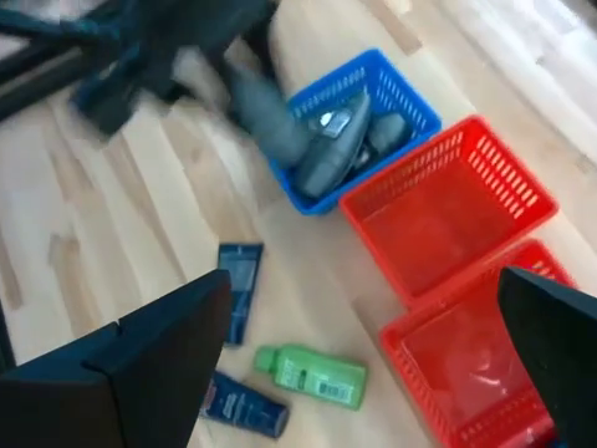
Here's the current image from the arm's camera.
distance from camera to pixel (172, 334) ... 77 mm.
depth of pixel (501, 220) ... 371 mm.
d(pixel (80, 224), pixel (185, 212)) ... 122 mm.
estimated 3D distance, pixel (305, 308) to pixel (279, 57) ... 296 mm.
